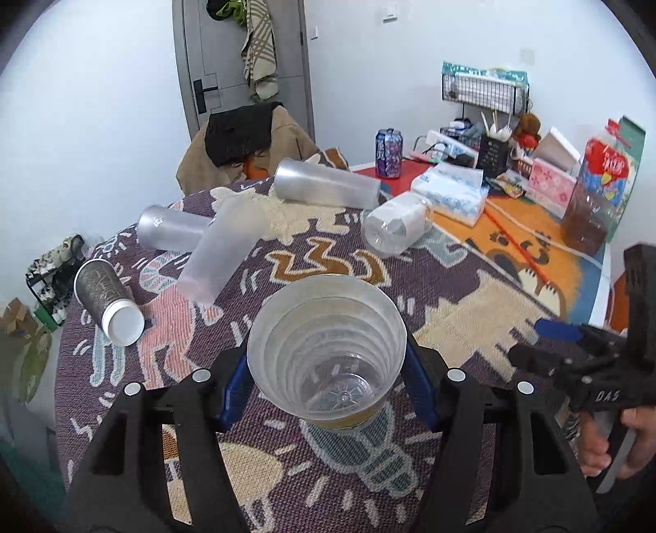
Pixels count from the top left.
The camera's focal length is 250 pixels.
Question: The bottle at [399, 222] width?
Answer: 0.071 m

Question: Kindly provide the distance between the can at [388, 139] and the bottle at [399, 222].
Answer: 0.298 m

Question: What is the distance between the camera and the patterned cloth at [297, 476]?
Answer: 0.152 m

